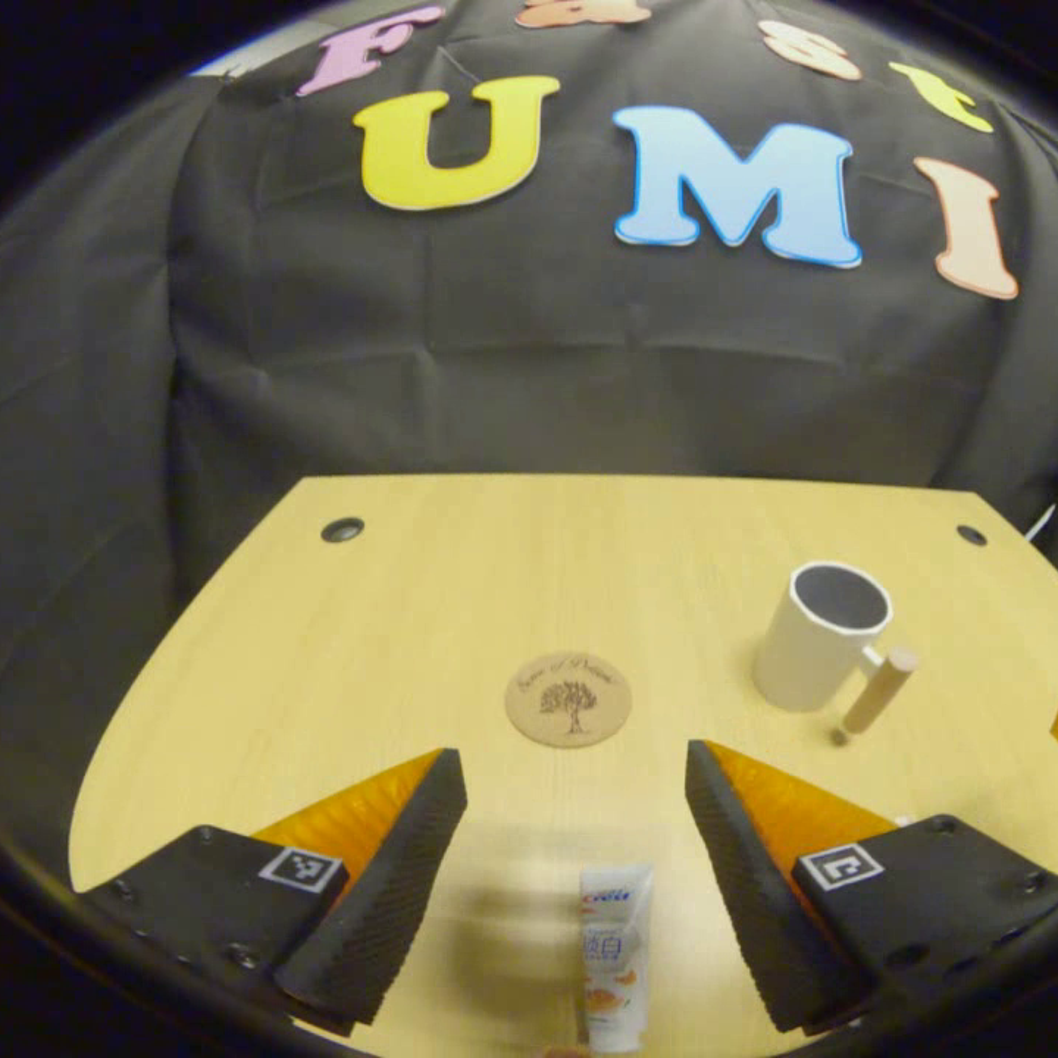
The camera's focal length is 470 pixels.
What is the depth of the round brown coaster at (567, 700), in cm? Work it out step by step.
True span ≈ 10.0 cm
Edges: (504, 700), (631, 700)
Span in pixels = 631 − 504 = 127 px
Depth = focal length × true span / span in pixels = 470 × 10.0 / 127 = 37.0 cm
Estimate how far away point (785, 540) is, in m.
0.580
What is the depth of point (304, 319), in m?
0.650
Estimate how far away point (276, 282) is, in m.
0.602
